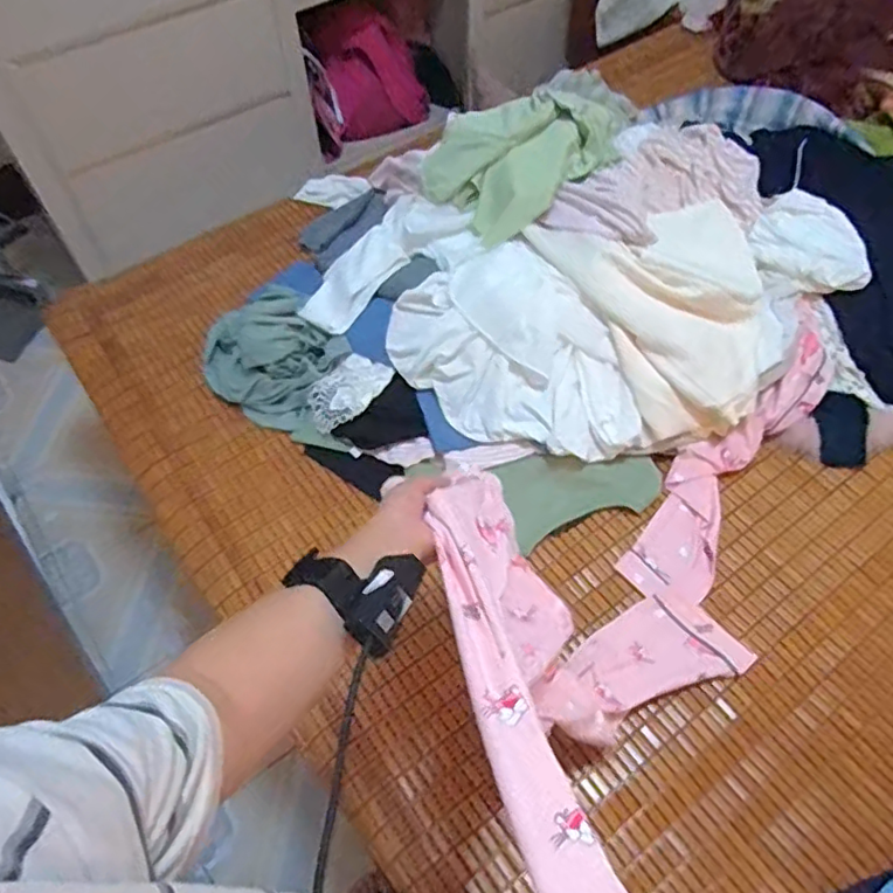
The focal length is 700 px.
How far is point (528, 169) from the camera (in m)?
1.054
